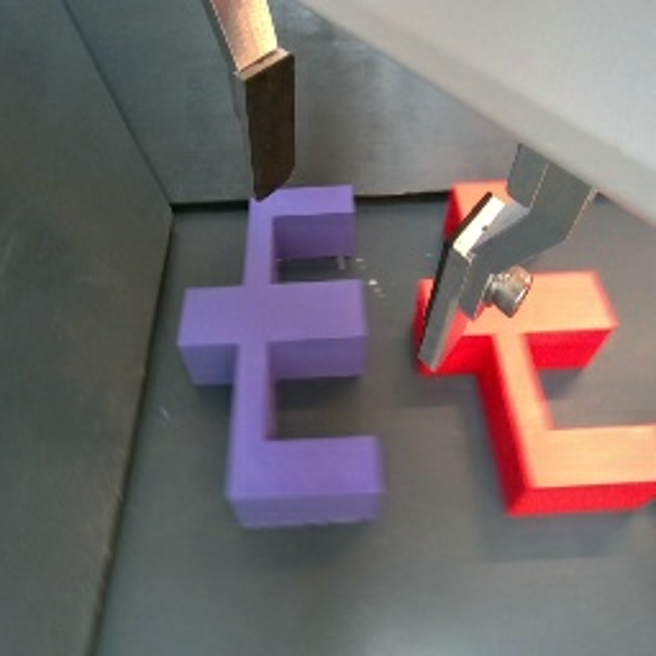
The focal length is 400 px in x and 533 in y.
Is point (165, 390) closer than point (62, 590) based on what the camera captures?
No

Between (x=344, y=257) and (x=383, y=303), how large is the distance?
0.129ft

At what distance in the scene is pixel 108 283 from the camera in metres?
0.233

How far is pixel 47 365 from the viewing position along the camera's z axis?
0.193 metres

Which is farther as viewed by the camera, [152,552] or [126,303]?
[126,303]

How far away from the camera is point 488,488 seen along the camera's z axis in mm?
206

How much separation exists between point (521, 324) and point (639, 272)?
126 millimetres

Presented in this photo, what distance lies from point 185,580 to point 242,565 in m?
0.027

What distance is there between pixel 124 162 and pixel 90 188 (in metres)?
0.034

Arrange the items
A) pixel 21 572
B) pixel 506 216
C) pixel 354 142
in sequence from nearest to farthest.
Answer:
pixel 506 216 → pixel 21 572 → pixel 354 142

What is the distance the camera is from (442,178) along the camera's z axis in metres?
0.297

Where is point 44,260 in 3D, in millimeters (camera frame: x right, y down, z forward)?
(-145, -28, 209)

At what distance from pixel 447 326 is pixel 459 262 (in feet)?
0.067

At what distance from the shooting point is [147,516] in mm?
202

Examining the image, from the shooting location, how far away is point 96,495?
0.190 m

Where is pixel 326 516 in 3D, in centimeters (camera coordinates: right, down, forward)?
(0.3, 6.7, 19.4)

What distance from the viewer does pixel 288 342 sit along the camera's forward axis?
0.213 m

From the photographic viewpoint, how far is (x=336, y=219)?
259mm

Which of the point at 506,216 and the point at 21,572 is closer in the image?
the point at 506,216

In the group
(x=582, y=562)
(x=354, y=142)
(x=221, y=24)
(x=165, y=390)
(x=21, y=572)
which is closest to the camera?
(x=221, y=24)

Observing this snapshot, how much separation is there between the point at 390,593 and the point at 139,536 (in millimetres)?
124

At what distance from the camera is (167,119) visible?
0.290 m

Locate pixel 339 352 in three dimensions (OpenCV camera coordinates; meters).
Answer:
(0.011, 0.009, 0.222)
